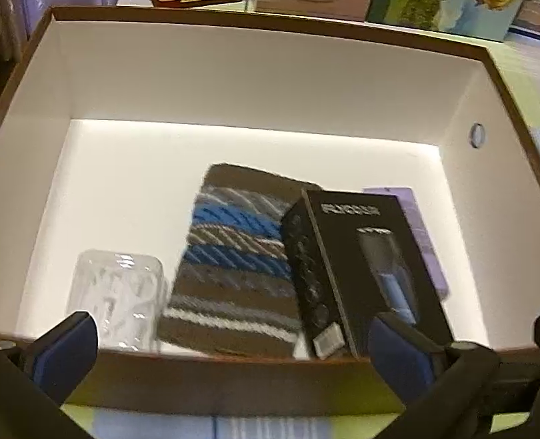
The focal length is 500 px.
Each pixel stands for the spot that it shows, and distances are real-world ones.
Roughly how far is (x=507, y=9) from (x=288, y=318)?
1.650 ft

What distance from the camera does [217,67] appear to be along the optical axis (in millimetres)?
368

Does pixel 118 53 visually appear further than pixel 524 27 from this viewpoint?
No

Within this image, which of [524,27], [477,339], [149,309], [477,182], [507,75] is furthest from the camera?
[524,27]

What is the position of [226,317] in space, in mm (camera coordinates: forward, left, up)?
(310, 27, -62)

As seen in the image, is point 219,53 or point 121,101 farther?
point 121,101

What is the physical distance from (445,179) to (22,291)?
0.36 m

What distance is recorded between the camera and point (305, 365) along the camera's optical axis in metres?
0.20

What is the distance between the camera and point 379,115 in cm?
41.7

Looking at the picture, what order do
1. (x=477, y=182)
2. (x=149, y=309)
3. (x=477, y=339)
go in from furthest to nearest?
(x=477, y=182) → (x=477, y=339) → (x=149, y=309)

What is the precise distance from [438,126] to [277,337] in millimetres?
248

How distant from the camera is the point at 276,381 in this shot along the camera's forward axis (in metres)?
0.22

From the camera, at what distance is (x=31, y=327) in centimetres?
30.0

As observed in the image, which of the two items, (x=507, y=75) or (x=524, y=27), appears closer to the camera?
(x=507, y=75)

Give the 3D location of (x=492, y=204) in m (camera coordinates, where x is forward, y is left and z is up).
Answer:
(0.353, -0.170, 0.010)

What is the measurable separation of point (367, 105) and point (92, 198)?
0.779ft

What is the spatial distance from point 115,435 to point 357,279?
174mm

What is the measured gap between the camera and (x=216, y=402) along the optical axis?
25.5cm

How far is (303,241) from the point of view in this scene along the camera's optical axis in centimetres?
31.6

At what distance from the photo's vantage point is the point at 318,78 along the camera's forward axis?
38.1 cm

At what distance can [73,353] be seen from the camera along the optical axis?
0.389ft

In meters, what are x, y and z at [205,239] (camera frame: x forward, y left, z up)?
(0.335, 0.044, -0.014)

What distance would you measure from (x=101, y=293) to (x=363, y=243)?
16.8cm
